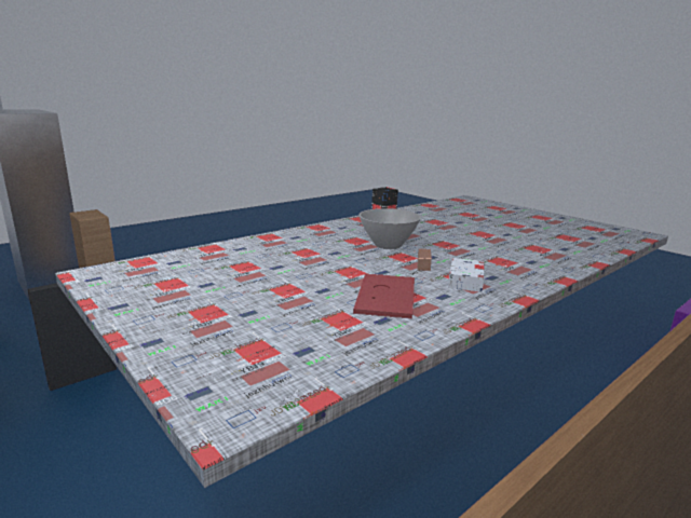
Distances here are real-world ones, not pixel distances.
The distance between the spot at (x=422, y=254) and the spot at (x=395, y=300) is 10 in.
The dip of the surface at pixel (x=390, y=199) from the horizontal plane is 90°.
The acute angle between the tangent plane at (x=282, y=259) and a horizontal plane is 0°.
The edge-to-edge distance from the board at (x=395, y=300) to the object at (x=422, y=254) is 3 in.
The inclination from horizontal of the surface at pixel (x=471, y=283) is 90°.
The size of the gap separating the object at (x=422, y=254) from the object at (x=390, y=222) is 3 in.
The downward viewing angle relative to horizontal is 19°.
